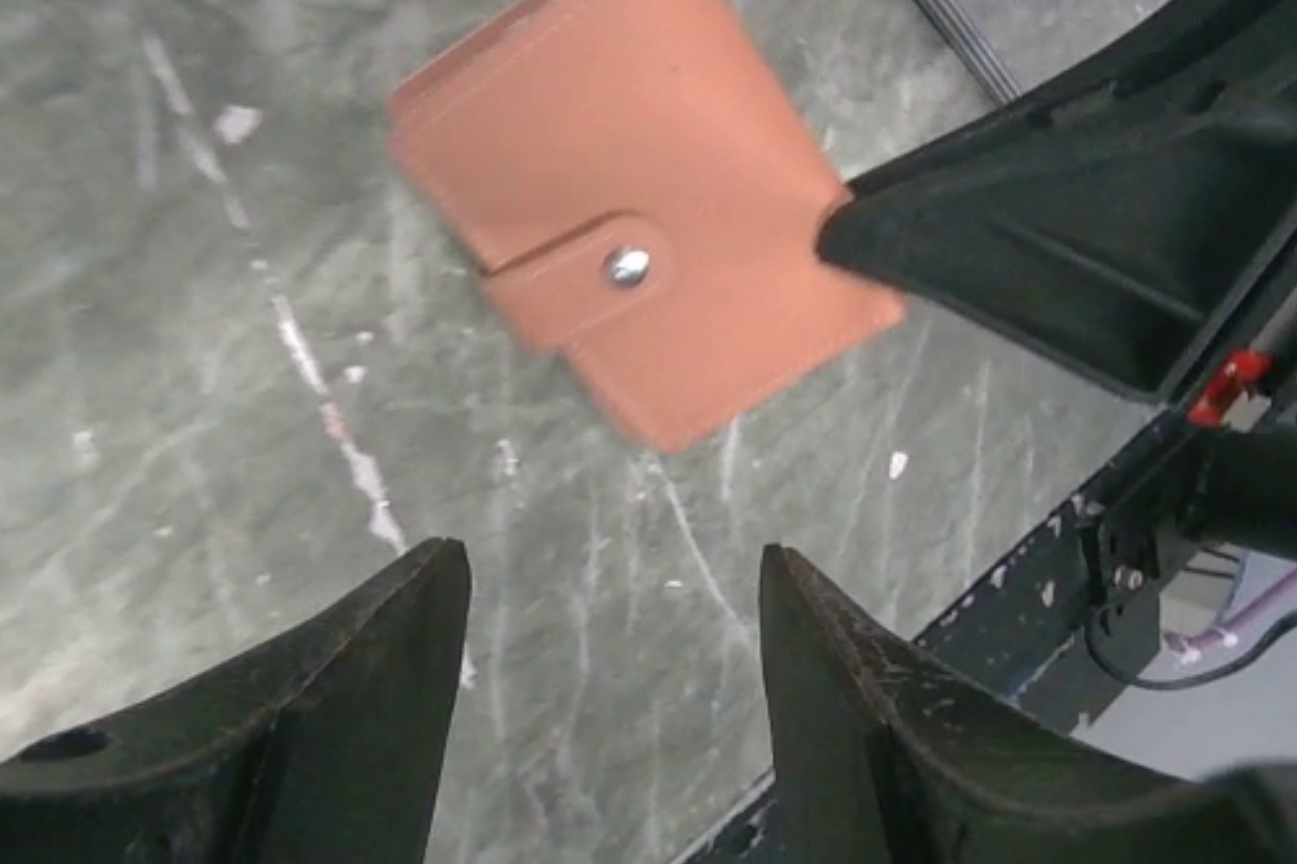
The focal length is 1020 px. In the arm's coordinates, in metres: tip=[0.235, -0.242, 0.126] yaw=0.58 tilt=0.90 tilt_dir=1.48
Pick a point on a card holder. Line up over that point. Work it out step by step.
Card holder: at (629, 172)
Spot straight below the gripper: (357, 436)
Gap right in the picture ≈ 0.043 m
Gap up in the picture ≈ 0.059 m
Picture right, in the arm's axes = (cos(yaw), sin(yaw)) = (cos(0.58), sin(0.58)) = (0.836, 0.548)
Picture up, in the arm's axes = (-sin(yaw), cos(yaw)) = (-0.548, 0.836)
Move = gap right × picture right + gap up × picture up = 0.043 × (0.836, 0.548) + 0.059 × (-0.548, 0.836) = (0.004, 0.073) m
Goal = tip + move = (0.235, -0.242) + (0.004, 0.073) = (0.239, -0.169) m
Distance to move = √(0.004² + 0.073²) = 0.073 m
Lined up to begin with (within 0.02 m)? 0.073 ≥ 0.02, so no
